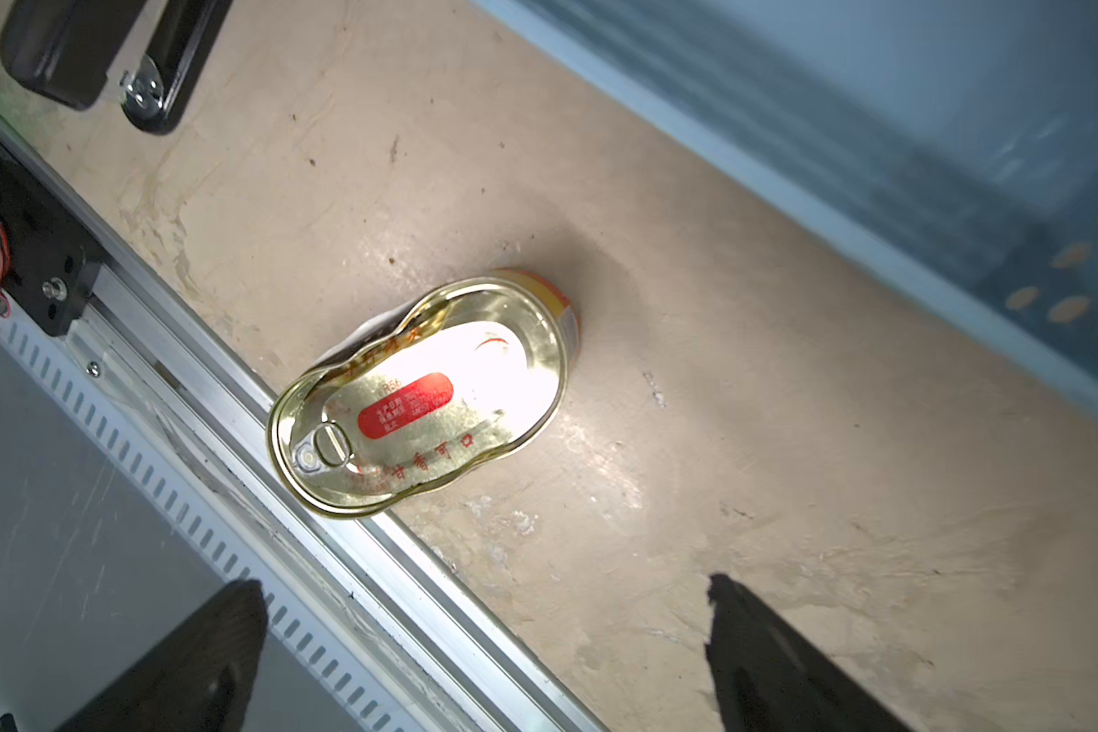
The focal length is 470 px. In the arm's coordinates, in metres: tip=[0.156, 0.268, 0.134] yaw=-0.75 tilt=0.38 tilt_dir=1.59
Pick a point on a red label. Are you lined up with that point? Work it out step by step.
Red label: at (424, 396)
Spot straight below the gripper: (563, 408)
Offset right in the picture ≈ -0.052 m
Offset up in the picture ≈ 0.012 m
Picture right, in the arm's axes = (cos(yaw), sin(yaw)) = (cos(-0.75), sin(-0.75)) = (0.732, -0.682)
Picture up, in the arm's axes = (-sin(yaw), cos(yaw)) = (0.682, 0.732)
Move = offset right × picture right + offset up × picture up = -0.052 × (0.732, -0.682) + 0.012 × (0.682, 0.732) = (-0.030, 0.044) m
New position = tip + move = (0.156, 0.268) + (-0.030, 0.044) = (0.126, 0.312) m
Length of the move = √((-0.030)² + 0.044²) = 0.053 m
Lined up (within 0.02 m)? 0.053 ≥ 0.02, so no
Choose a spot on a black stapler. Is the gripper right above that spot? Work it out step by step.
Black stapler: at (114, 19)
Spot straight below the gripper: (563, 408)
Offset right in the picture ≈ -0.187 m
Offset up in the picture ≈ 0.155 m
Picture right, in the arm's axes = (cos(yaw), sin(yaw)) = (cos(-0.75), sin(-0.75)) = (0.732, -0.682)
Picture up, in the arm's axes = (-sin(yaw), cos(yaw)) = (0.682, 0.732)
Move = offset right × picture right + offset up × picture up = -0.187 × (0.732, -0.682) + 0.155 × (0.682, 0.732) = (-0.031, 0.241) m
New position = tip + move = (0.156, 0.268) + (-0.031, 0.241) = (0.125, 0.509) m
Length of the move = √((-0.031)² + 0.241²) = 0.243 m
Lined up (within 0.02 m)? 0.243 ≥ 0.02, so no
